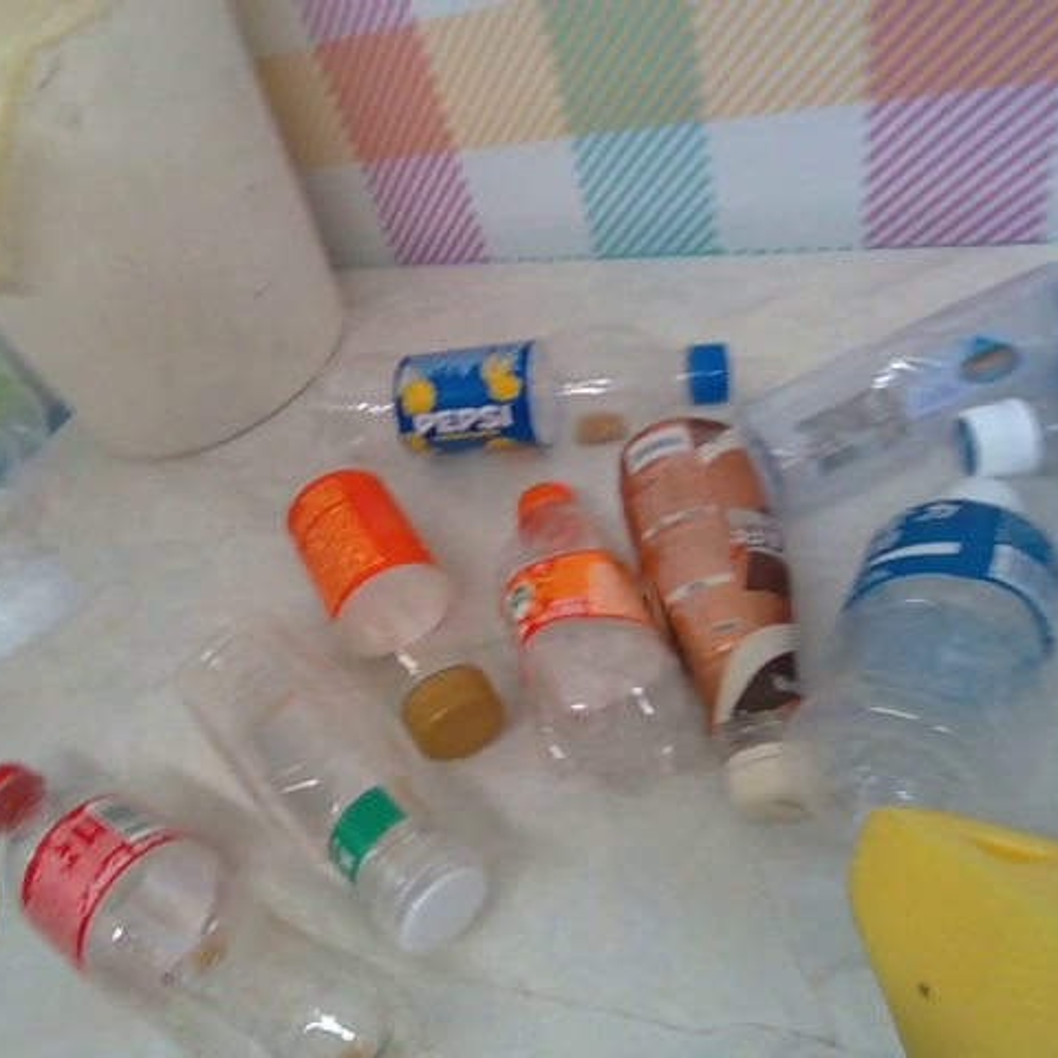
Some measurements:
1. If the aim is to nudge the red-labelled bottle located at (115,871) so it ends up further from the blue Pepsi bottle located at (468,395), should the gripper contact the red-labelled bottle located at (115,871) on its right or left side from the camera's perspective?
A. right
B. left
A
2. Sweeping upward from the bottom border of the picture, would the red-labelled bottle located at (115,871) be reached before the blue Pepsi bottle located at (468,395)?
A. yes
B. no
A
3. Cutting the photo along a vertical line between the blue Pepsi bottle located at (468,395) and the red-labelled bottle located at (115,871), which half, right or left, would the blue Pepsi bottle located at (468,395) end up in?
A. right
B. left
A
